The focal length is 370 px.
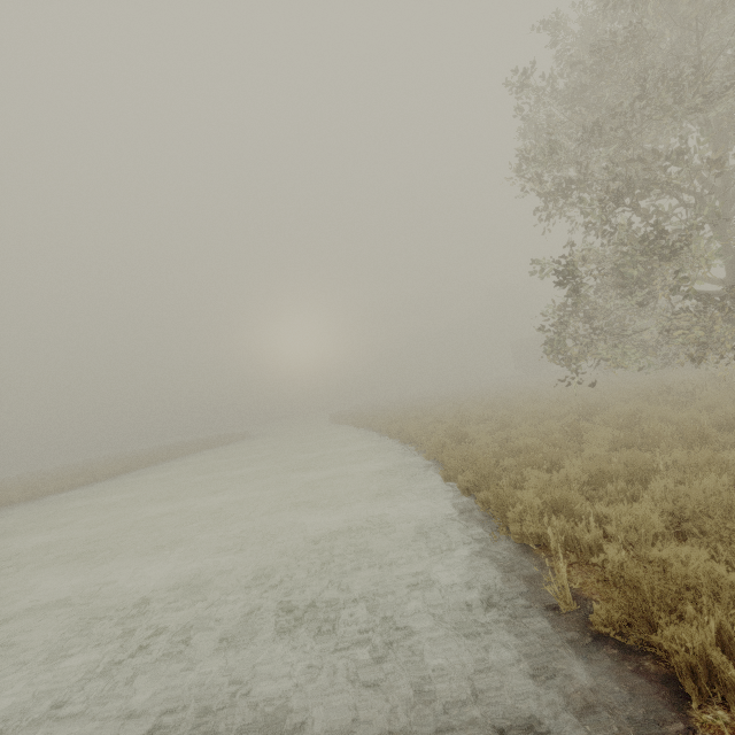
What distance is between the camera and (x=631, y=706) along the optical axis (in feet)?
8.64

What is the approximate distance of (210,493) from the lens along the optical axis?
14211 millimetres

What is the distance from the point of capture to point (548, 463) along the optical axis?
7672 mm

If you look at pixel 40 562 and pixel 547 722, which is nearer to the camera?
pixel 547 722

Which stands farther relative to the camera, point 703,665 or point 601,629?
point 601,629

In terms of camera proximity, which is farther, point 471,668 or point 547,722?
point 471,668

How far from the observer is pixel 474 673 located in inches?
128

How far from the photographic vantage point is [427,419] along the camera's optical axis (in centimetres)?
1877

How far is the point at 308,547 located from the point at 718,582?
5.91 metres

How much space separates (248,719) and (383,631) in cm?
150

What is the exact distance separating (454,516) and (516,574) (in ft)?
7.74

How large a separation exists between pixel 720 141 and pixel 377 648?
1501 cm

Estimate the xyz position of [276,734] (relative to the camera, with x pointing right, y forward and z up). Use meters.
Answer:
(-0.75, 3.01, -3.01)

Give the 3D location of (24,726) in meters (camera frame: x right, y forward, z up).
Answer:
(-3.39, 3.64, -3.55)

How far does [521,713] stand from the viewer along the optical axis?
9.10 ft

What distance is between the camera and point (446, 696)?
10.1 ft

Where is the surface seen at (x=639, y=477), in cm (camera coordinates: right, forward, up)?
(446, 604, -180)

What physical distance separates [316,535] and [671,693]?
601cm

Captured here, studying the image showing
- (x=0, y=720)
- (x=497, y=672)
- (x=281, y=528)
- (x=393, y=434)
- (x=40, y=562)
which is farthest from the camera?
(x=393, y=434)

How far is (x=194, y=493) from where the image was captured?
14.8 metres

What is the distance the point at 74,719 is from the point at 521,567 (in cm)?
504

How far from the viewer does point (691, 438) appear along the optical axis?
6852 mm

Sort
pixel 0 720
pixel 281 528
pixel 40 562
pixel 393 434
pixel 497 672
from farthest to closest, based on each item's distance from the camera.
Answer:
pixel 393 434 → pixel 40 562 → pixel 281 528 → pixel 0 720 → pixel 497 672
